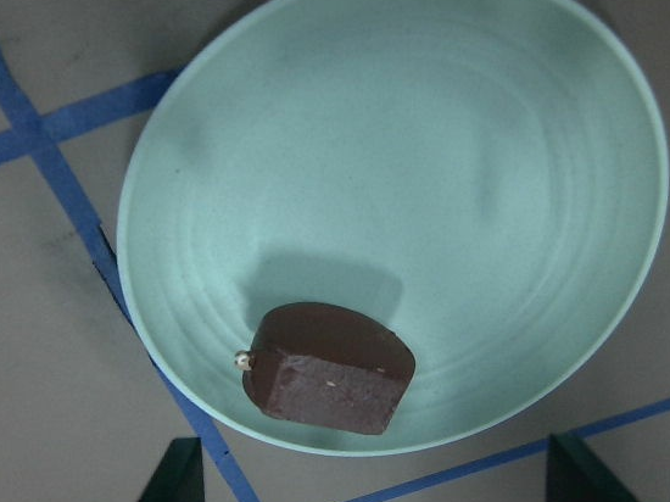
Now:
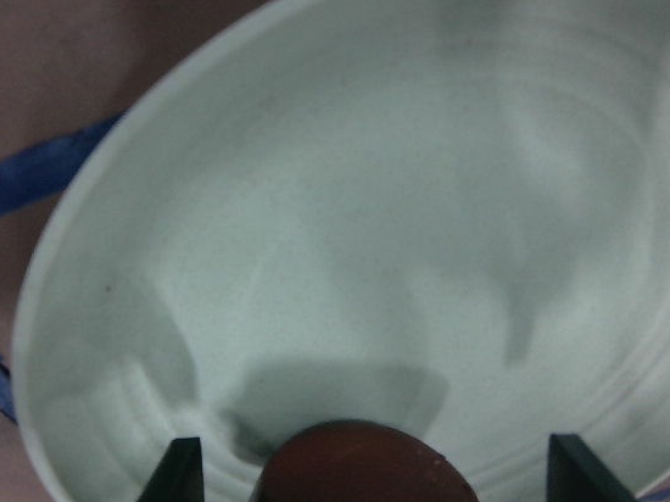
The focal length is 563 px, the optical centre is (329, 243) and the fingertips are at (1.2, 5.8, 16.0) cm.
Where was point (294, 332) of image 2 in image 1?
[292, 225]
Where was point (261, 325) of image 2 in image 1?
[271, 217]
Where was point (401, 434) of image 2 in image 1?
[365, 317]
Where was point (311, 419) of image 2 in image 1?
[300, 299]
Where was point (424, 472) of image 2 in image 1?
[376, 334]
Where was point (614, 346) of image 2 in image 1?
[528, 271]
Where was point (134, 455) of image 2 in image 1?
[178, 303]
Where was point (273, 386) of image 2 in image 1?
[275, 268]
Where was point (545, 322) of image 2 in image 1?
[472, 242]
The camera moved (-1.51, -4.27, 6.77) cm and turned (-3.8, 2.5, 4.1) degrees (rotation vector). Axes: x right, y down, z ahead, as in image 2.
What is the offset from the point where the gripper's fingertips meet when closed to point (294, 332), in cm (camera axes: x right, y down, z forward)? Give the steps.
Match in image 1: (292, 225)
Lens distortion: small
With the camera's turn undone = (292, 225) rotated by (3.8, -2.5, -4.1) degrees = (264, 191)
Shift in y = 191 - 332 = -141 px
Pixels from centre = 191 - 243 = -52 px
Depth = (focal length × move down - pixels from centre × move ahead) / shift = (563 × (-4.27) - (-52) × 6.77) / (-141) = (-2404.01 - (-352.04)) / (-141) = -2051.97 / (-141) = 14.6 cm
Right of the camera = (x - centre x) × depth / focal length = (294 - 329) × 14.6 / 563 = -0.9 cm
Down from the camera = (y - centre y) × depth / focal length = (332 - 243) × 14.6 / 563 = 2.3 cm
Offset = (right, down, depth) - fingertips = (-0.9, 2.3, 14.6) - (1.2, 5.8, 16.0) = (-2.1, -3.5, -1.4) cm
Between the fingers? no
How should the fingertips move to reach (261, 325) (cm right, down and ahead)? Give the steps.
Match in image 1: (271, 217)
Lens distortion: small
With the camera's turn undone = (271, 217) rotated by (3.8, -2.5, -4.1) degrees = (243, 184)
Shift in y = 184 - 325 = -141 px
Pixels from centre = 184 - 243 = -59 px
Depth = (focal length × move down - pixels from centre × move ahead) / shift = (563 × (-4.27) - (-59) × 6.77) / (-141) = (-2404.01 - (-399.43)) / (-141) = -2004.58 / (-141) = 14.2 cm
Right of the camera = (x - centre x) × depth / focal length = (261 - 329) × 14.2 / 563 = -1.7 cm
Down from the camera = (y - centre y) × depth / focal length = (325 - 243) × 14.2 / 563 = 2.1 cm
Offset = (right, down, depth) - fingertips = (-1.7, 2.1, 14.2) - (1.2, 5.8, 16.0) = (-2.9, -3.7, -1.8) cm
Between the fingers? no
